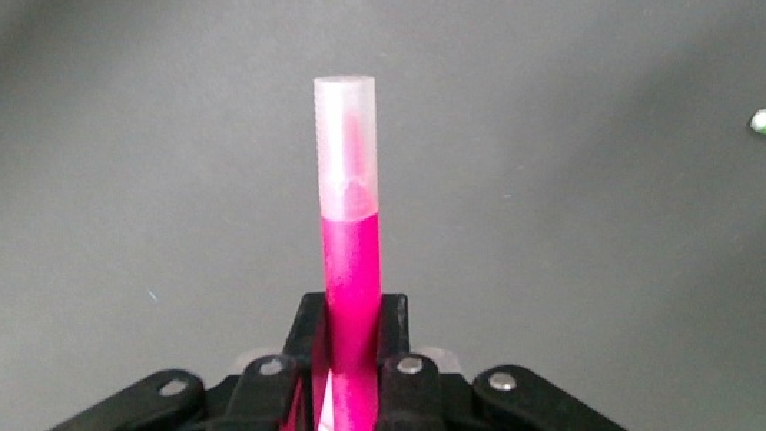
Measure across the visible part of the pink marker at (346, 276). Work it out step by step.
Actual size: about 1.4 cm
Endpoints: (326, 277), (380, 276)
Size in pixels = sqrt((380 - 326)^2 + (277 - 276)^2) = 54 px
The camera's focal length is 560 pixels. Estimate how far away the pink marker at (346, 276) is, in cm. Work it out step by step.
Depth = focal length * actual size / size in pixels = 560 * 1.4 / 54 = 14.5 cm
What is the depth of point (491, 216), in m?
0.481
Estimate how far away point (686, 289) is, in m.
0.478
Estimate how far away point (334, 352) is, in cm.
15.0
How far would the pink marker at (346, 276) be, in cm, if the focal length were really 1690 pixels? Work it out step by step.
Depth = focal length * actual size / size in pixels = 1690 * 1.4 / 54 = 43.8 cm
